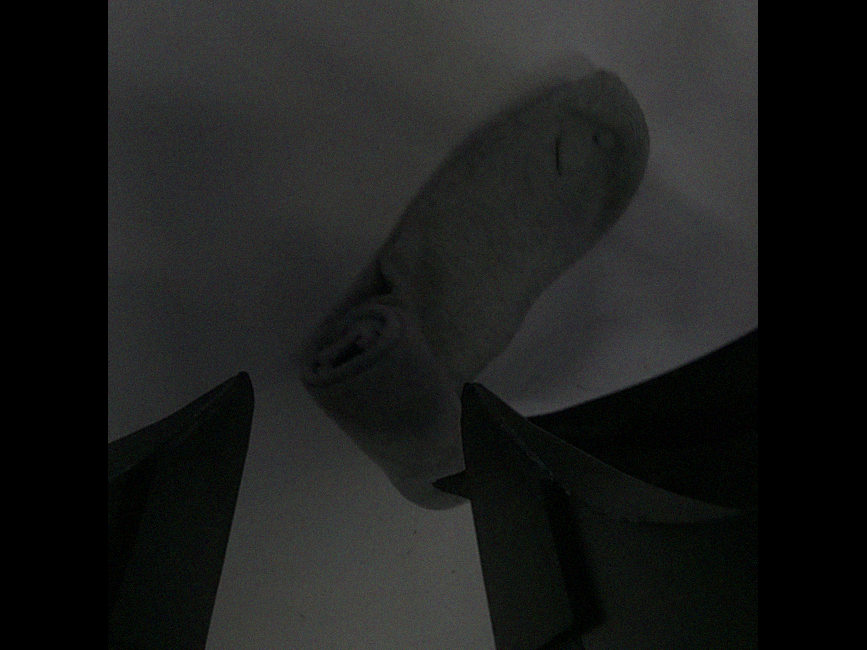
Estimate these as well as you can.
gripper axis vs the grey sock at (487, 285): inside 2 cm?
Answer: No.
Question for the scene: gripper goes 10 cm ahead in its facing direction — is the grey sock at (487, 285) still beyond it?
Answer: No.
